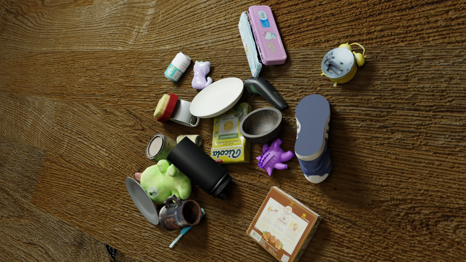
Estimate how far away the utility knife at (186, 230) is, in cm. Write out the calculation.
Opposite edges: (204, 209), (170, 247)
True size across the line of sight ≈ 15.6 cm
Apparent size = √((204 - 170)² + (247 - 209)²) = 51 px
Focal length ≈ 330 px
Depth = focal length × true size / apparent size = 330 × 15.6 / 51 = 100.9 cm
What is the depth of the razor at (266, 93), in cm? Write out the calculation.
Opposite edges: (244, 81), (287, 105)
True size across the line of sight ≈ 14.1 cm
Apparent size = √((287 - 244)² + (105 - 81)²) = 49 px
Depth = focal length × true size / apparent size = 330 × 14.1 / 49 = 95.0 cm
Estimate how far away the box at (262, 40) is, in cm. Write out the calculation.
Opposite edges: (250, 6), (270, 65)
True size across the line of sight ≈ 19.0 cm
Apparent size = √((270 - 250)² + (65 - 6)²) = 62 px
Depth = focal length × true size / apparent size = 330 × 19.0 / 62 = 101.1 cm
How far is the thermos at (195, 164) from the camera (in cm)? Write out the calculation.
Opposite edges: (172, 149), (226, 195)
True size across the line of sight ≈ 20.3 cm
Apparent size = √((226 - 172)² + (195 - 149)²) = 71 px
Depth = focal length × true size / apparent size = 330 × 20.3 / 71 = 94.4 cm
